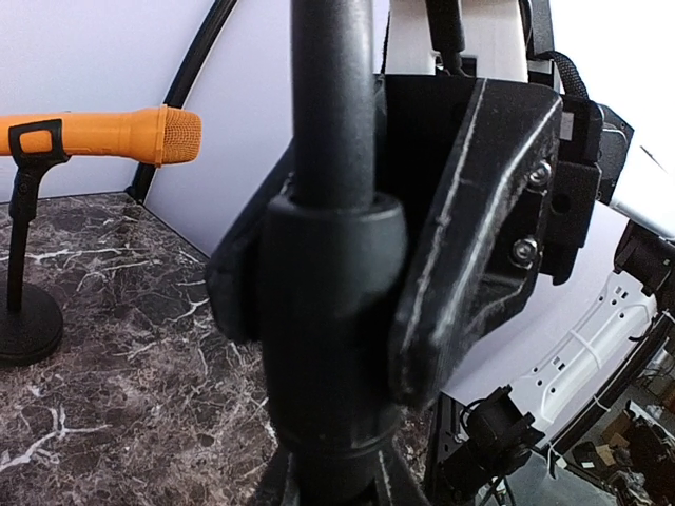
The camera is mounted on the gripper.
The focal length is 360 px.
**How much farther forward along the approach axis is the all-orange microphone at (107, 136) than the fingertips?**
0.173 m.

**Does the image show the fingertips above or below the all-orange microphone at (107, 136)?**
Below.

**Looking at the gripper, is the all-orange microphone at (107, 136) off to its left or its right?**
Left.

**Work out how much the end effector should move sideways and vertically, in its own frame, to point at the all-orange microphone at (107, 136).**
Left by 0.165 m; up by 0.076 m.

